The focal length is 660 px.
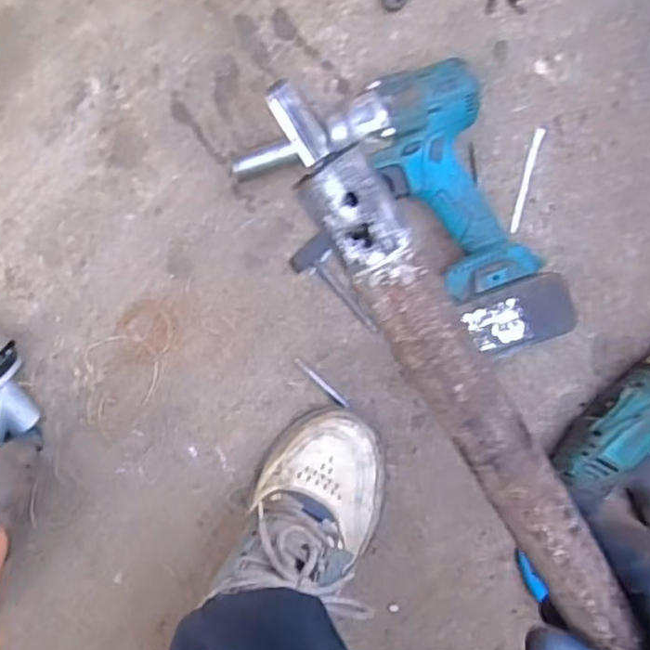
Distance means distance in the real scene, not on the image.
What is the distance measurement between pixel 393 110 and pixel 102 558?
1.488 ft

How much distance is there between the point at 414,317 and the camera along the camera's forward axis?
23.1cm

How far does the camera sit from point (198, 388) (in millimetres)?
582

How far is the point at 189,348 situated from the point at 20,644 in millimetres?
318

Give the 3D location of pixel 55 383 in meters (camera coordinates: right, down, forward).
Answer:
(-0.246, 0.054, 0.571)

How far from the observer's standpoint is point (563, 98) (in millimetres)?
647

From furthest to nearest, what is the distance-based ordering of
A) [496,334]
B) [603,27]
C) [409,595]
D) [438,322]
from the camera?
[603,27] → [409,595] → [496,334] → [438,322]

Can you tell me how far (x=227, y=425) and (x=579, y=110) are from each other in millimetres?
414

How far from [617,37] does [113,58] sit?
0.441m

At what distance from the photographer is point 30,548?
0.555 metres

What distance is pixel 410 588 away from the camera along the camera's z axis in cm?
59.9

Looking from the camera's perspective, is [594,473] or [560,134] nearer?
[594,473]

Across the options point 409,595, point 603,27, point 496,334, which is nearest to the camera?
point 496,334

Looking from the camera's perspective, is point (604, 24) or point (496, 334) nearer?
point (496, 334)

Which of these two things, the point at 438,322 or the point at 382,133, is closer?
the point at 438,322

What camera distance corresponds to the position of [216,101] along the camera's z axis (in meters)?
0.598

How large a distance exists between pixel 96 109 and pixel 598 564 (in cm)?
51.9

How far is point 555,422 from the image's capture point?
0.616 m

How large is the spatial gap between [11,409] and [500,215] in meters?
0.457

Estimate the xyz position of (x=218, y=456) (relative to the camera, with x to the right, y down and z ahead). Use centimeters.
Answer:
(-9.6, 11.8, 57.7)

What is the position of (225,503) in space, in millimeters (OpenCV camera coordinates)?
(-90, 160, 574)

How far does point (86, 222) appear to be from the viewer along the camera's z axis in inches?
22.65

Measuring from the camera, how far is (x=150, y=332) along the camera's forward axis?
58.0 centimetres
